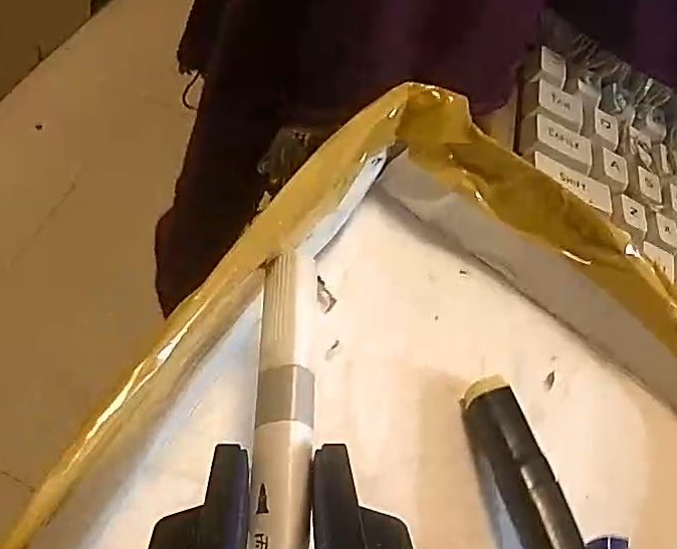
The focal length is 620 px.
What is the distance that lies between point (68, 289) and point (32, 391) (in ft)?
0.623

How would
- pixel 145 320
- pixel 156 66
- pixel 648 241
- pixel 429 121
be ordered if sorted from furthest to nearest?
1. pixel 156 66
2. pixel 145 320
3. pixel 648 241
4. pixel 429 121

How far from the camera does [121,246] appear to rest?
1.029 meters

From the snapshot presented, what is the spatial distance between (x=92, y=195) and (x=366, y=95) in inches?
38.93

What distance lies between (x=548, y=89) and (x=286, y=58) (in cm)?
10.9

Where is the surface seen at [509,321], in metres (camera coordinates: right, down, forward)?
(0.058, 0.015, 0.203)

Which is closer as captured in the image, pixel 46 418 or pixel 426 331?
pixel 426 331

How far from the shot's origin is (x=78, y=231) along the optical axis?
3.333 feet

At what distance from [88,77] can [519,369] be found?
126.1 centimetres

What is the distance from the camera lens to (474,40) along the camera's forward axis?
185mm

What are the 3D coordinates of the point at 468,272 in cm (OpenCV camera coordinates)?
(4.4, -0.1, 20.7)

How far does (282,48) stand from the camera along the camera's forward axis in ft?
0.654

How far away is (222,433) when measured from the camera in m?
0.146

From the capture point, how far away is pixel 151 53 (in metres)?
1.305

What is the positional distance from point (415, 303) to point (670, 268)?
0.114m

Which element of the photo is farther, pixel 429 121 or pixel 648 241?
pixel 648 241

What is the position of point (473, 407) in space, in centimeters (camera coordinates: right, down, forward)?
(4.0, 3.8, 17.4)

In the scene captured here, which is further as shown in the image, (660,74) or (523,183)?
(660,74)

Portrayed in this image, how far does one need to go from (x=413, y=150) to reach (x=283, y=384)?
0.095 meters

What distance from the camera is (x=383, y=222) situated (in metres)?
0.203

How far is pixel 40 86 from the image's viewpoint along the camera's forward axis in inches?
45.51

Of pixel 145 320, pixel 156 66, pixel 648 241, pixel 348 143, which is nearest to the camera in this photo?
pixel 348 143

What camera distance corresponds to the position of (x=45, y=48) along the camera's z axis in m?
1.151
